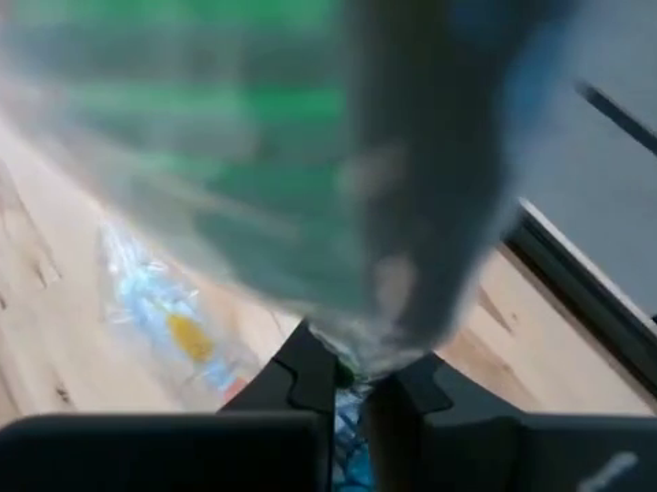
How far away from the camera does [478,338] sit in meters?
0.298

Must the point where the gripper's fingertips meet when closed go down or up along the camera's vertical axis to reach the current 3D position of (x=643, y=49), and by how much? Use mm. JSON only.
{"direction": "up", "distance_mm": 810}

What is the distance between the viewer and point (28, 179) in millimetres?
308

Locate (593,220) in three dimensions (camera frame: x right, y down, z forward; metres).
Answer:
(0.828, -0.079, 1.438)

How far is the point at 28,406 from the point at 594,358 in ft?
1.159

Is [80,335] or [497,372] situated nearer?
[80,335]

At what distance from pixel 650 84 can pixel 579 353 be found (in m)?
1.940

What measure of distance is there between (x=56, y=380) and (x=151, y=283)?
0.257ft

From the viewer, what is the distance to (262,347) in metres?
0.277

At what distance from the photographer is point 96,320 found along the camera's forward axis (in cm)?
27.1

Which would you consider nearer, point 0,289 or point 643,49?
point 0,289

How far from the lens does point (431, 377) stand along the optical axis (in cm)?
6.9

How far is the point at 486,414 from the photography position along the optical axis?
0.059 m

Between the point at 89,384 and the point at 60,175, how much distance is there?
0.516 feet

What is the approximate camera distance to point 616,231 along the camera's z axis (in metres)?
1.429

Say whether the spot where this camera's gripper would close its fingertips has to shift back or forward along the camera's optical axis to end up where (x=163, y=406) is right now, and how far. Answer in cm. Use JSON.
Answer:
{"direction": "forward", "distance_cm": 14.4}

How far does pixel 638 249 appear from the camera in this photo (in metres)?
1.406

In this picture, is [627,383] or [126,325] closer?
[126,325]

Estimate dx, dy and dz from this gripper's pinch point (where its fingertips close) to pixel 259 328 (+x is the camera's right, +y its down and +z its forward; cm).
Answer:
(-4.9, 3.4, 17.3)

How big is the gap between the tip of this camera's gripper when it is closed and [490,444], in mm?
69

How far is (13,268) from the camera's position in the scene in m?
0.278

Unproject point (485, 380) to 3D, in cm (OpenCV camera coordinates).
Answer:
(9.9, 8.5, 28.6)

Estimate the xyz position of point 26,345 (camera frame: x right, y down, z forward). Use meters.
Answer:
(-0.184, 0.061, 0.258)

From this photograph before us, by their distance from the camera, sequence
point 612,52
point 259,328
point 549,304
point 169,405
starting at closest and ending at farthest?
point 169,405 < point 259,328 < point 549,304 < point 612,52

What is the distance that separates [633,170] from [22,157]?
177.4cm

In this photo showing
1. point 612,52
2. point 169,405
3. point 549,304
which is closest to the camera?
point 169,405

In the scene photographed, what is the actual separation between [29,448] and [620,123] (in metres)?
1.993
